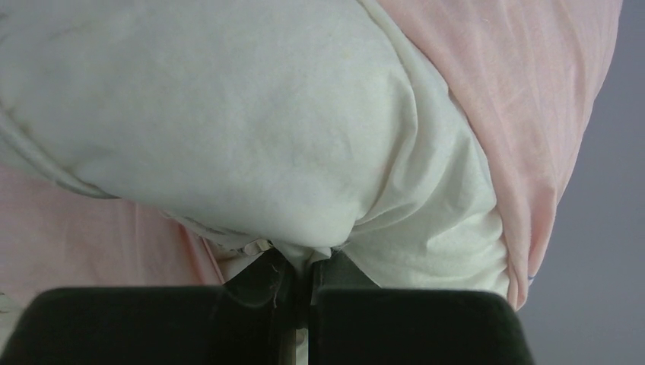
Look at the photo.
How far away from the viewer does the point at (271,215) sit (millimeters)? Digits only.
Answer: 95
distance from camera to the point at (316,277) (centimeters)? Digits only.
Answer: 8.5
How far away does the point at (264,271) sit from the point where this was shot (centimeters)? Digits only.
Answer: 8.7
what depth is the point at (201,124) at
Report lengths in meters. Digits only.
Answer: 0.090
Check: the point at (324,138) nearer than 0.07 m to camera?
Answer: No
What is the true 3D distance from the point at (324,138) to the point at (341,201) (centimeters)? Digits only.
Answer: 2.0
